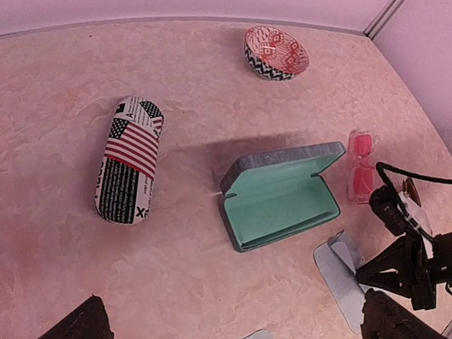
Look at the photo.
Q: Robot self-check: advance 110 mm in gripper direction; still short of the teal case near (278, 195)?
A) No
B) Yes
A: B)
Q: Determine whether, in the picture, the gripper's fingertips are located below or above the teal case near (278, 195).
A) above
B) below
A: B)
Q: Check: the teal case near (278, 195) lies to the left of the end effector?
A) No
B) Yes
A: A)
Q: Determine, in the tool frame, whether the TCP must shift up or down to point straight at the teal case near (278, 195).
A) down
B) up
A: A)
